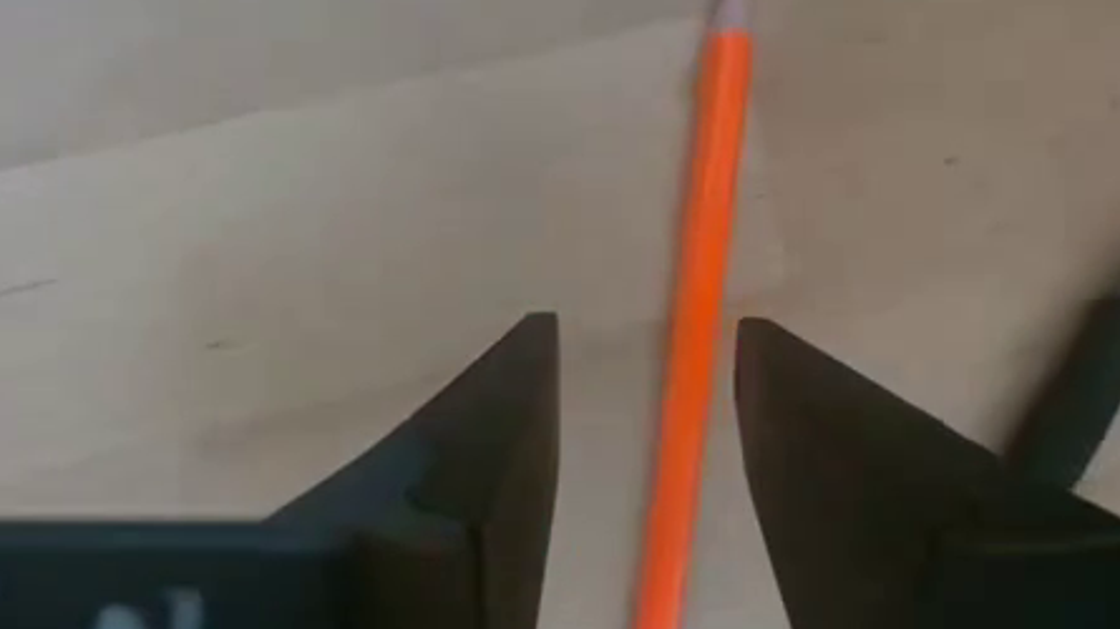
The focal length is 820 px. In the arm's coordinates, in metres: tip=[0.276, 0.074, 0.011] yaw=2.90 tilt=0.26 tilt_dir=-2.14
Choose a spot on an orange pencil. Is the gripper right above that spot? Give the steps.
Orange pencil: at (700, 235)
Spot straight below the gripper: (624, 294)
Error right in the picture ≈ 0.012 m
Error up in the picture ≈ 0.010 m
Picture right, in the arm's axes = (cos(yaw), sin(yaw)) = (cos(2.90), sin(2.90)) = (-0.971, 0.239)
Picture up, in the arm's axes = (-sin(yaw), cos(yaw)) = (-0.239, -0.971)
Move = error right × picture right + error up × picture up = 0.012 × (-0.971, 0.239) + 0.010 × (-0.239, -0.971) = (-0.014, -0.007) m
New position = tip + move = (0.276, 0.074) + (-0.014, -0.007) = (0.262, 0.067) m
Length of the move = √((-0.014)² + (-0.007)²) = 0.016 m
Lined up (within 0.02 m)? 0.016 < 0.02, so yes
